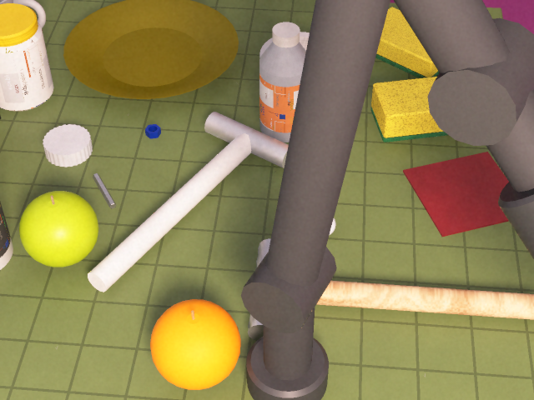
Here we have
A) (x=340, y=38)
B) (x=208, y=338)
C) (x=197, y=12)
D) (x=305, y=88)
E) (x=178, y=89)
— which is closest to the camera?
(x=340, y=38)

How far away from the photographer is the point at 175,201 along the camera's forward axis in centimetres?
98.5

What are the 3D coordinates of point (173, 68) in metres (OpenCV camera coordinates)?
(-0.119, -0.168, 1.184)

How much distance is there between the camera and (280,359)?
0.793 m

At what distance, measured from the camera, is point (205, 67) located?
3.863 feet

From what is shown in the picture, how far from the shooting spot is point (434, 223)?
99.5cm

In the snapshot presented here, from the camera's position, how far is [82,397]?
0.842 m

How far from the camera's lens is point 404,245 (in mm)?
974

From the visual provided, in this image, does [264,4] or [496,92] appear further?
[264,4]

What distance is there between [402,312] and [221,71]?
0.408 m

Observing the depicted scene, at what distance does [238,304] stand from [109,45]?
0.467m

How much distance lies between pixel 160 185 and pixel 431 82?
0.345 m

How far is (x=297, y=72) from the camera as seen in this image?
102.3 centimetres

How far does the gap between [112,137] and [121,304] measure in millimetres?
255

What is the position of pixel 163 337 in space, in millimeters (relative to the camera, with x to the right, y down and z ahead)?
(-91, 121, 809)

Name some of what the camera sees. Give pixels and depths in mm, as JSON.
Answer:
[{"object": "sponge", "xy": [404, 110], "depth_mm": 1067}, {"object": "tile", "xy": [460, 192], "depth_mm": 1026}]

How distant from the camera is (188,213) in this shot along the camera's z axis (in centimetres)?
100.7

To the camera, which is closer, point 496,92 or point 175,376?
point 496,92
